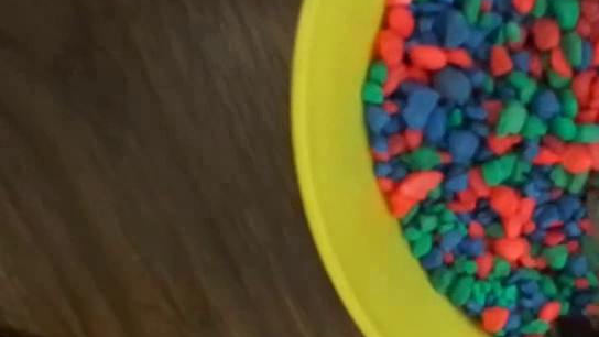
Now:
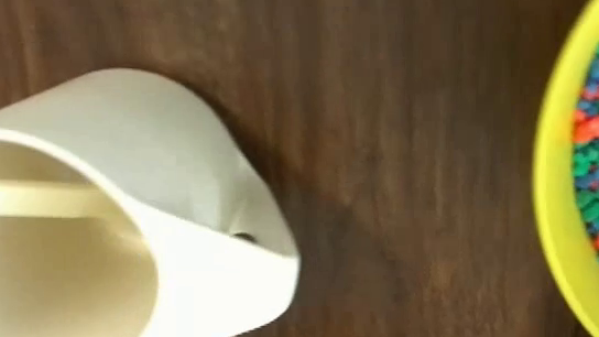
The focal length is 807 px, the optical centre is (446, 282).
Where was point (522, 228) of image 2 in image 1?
hidden
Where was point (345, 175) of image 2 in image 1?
out of view
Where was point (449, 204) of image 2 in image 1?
[322, 335]
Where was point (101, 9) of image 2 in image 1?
out of view
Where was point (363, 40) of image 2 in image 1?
[134, 191]
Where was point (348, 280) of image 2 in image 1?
out of view
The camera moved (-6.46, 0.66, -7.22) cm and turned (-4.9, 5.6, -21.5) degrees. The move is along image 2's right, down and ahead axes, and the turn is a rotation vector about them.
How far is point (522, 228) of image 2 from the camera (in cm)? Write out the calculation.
Match in image 1: hidden, so can't triangulate
Estimated depth ≈ 32.7 cm
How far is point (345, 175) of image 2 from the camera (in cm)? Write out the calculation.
Match in image 1: out of view, so can't triangulate
Estimated depth ≈ 31.9 cm
